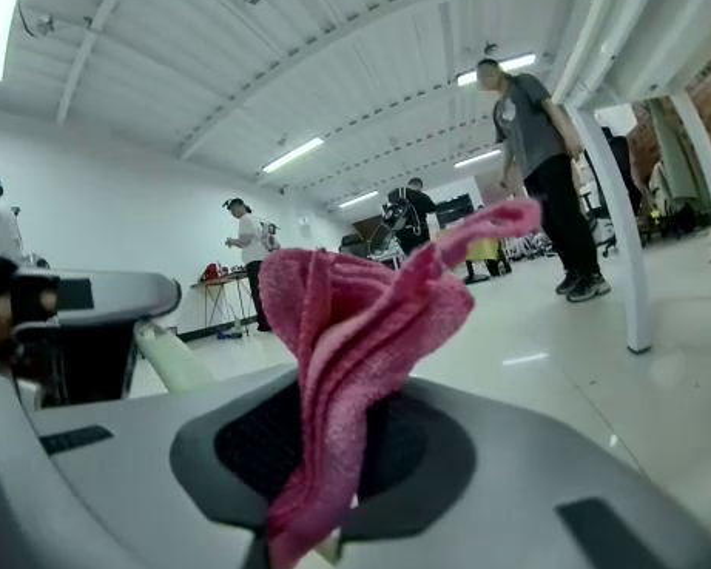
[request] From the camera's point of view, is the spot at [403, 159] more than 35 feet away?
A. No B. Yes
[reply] A
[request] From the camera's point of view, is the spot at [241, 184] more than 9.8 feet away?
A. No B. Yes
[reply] B
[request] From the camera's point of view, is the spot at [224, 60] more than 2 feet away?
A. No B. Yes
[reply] B
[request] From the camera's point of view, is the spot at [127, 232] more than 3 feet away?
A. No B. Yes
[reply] B
